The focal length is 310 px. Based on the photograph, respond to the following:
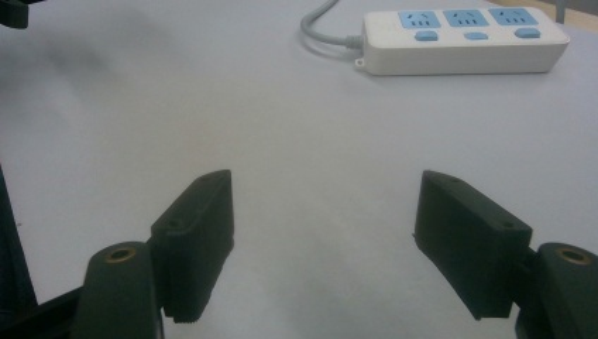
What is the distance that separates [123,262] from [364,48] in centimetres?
27.0

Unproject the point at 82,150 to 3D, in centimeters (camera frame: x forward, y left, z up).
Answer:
(24.3, 17.2, 1.5)

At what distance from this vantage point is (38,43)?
0.360 metres

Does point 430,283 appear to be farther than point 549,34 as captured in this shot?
No

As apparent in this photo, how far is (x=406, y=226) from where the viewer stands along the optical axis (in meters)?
0.184

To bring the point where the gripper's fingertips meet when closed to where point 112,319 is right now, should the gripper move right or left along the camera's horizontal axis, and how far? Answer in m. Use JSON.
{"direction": "left", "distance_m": 0.039}

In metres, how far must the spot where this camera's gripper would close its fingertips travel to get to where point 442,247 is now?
0.044

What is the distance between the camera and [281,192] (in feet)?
0.677

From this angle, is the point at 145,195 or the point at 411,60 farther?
the point at 411,60

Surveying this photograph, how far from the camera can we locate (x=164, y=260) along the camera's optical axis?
0.068 m

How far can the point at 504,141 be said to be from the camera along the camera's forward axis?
223 millimetres

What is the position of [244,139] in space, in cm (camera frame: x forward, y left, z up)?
(24.1, 4.2, 2.4)

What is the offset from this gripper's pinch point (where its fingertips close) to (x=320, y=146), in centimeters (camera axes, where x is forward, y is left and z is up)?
(11.9, -0.8, 2.4)

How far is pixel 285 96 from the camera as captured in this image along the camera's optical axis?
0.891 feet

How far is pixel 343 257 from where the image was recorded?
17.4 centimetres

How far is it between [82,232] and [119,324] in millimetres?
182

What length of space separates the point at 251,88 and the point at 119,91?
12.9 centimetres

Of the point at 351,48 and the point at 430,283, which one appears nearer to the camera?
the point at 430,283

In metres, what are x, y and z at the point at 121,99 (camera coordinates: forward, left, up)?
(0.284, 0.164, 0.065)

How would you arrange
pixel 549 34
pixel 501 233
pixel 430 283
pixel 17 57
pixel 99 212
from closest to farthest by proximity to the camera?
pixel 501 233, pixel 430 283, pixel 99 212, pixel 549 34, pixel 17 57

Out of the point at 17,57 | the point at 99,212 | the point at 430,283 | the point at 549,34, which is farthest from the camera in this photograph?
the point at 17,57

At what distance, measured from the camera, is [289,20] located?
0.363m

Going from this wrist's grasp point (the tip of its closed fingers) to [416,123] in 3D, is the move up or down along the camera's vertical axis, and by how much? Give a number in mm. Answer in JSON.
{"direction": "up", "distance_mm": 42}

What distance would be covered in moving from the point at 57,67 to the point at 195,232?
0.368m

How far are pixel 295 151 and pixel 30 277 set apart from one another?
0.588 ft

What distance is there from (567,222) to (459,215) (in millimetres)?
157

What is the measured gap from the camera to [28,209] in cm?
20.8
